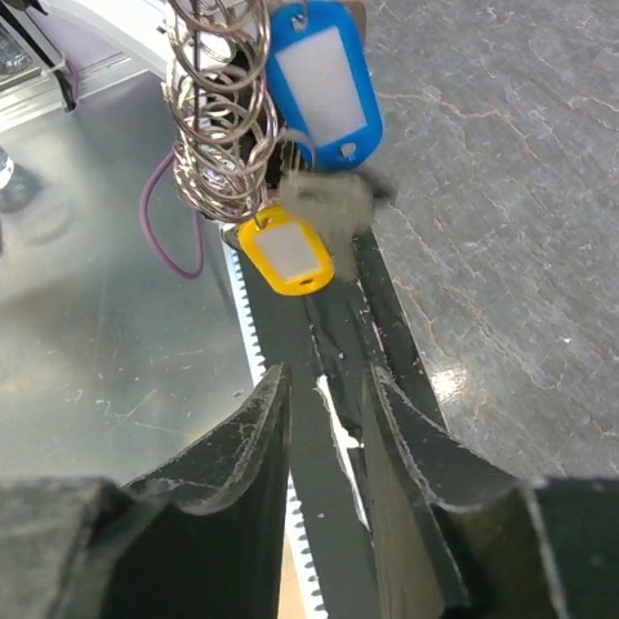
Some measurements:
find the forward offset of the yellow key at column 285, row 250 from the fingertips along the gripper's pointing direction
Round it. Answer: About 3 cm.
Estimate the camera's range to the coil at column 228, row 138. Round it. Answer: About 12 cm.
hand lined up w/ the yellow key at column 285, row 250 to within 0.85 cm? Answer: No.
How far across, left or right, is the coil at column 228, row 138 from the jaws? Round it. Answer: Left by 2 cm.
